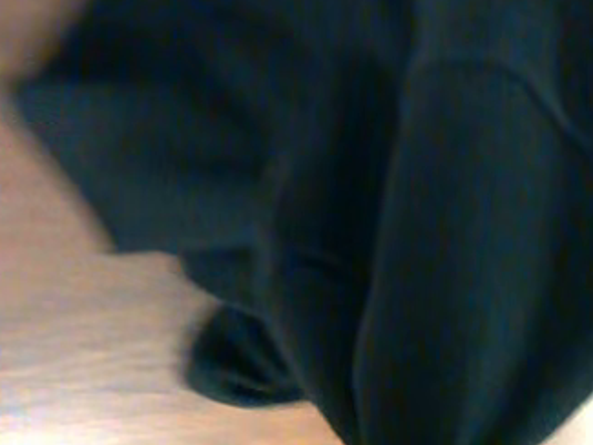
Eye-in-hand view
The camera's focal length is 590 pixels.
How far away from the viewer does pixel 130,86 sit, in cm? 27.1 centimetres.
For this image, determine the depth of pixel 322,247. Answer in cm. 25.3 centimetres.
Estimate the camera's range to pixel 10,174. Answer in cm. 28.3 centimetres.
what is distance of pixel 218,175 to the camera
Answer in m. 0.267 metres.
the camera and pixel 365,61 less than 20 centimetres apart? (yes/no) No.
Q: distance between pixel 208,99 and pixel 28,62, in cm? 7.6 centimetres.
